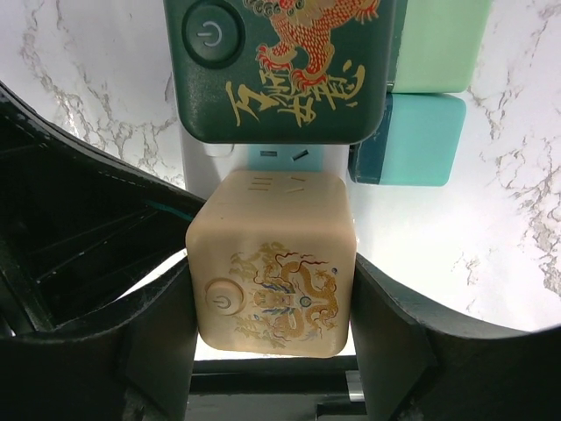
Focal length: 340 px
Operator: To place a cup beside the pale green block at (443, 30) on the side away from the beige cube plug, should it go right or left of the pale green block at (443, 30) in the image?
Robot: right
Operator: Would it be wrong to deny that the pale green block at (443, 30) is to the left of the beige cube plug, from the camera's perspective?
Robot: no
